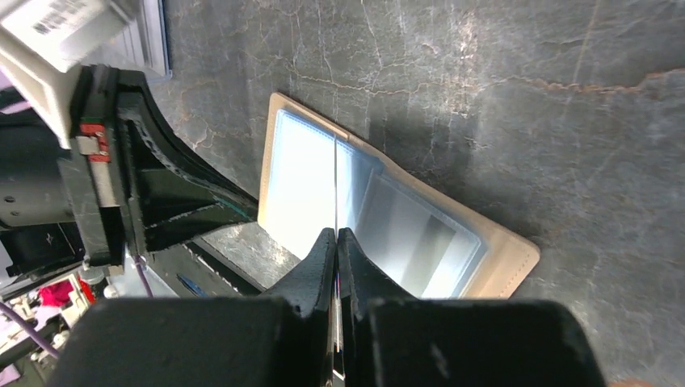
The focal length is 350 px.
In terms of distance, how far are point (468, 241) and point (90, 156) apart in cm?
17.2

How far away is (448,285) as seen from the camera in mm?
167

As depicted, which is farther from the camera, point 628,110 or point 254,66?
point 254,66

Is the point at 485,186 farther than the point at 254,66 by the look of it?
No

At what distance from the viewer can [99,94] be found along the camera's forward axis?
16.3 cm

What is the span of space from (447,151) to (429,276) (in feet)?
0.211

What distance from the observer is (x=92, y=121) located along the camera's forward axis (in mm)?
148

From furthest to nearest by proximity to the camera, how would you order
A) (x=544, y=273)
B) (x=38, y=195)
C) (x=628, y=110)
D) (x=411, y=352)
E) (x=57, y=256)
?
(x=57, y=256) > (x=38, y=195) > (x=544, y=273) > (x=628, y=110) > (x=411, y=352)

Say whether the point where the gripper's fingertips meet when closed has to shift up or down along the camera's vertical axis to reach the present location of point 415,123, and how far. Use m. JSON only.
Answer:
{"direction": "up", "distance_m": 0.048}

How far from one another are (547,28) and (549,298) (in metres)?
0.103

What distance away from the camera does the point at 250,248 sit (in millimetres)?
300

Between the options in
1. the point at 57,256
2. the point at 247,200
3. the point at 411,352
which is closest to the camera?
the point at 411,352

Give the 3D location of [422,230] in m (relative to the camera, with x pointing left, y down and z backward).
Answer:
(-0.039, 0.017, -0.167)

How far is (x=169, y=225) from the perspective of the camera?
0.221m

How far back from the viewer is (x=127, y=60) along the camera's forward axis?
29.9 centimetres

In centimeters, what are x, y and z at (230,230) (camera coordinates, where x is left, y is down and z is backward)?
(9.9, 3.2, -31.3)

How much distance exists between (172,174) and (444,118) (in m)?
0.155

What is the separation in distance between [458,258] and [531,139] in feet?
0.202

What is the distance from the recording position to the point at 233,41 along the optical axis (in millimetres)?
214

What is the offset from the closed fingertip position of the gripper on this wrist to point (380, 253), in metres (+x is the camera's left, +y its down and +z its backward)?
(-0.022, 0.015, -0.039)

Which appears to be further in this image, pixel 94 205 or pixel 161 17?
pixel 161 17

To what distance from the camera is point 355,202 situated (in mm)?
186

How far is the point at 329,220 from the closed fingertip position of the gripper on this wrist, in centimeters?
5.2

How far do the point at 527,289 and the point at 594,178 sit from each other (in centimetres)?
5.5

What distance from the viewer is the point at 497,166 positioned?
0.448ft

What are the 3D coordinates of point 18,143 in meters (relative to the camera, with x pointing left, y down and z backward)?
(0.150, -0.024, -0.161)

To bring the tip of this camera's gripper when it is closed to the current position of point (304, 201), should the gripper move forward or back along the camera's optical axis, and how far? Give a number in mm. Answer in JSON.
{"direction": "forward", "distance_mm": 60}
